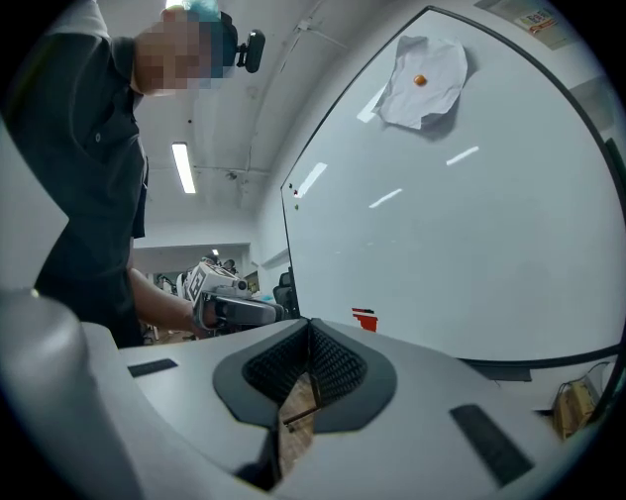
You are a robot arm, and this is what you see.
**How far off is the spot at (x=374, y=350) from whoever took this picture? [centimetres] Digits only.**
6

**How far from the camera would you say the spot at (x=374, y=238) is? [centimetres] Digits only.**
40

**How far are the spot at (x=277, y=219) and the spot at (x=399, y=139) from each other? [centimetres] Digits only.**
215

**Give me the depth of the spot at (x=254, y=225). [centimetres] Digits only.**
377

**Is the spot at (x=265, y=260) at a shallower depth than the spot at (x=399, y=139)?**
No.

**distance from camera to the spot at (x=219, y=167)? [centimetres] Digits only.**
220

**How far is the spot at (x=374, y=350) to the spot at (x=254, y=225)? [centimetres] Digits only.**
410

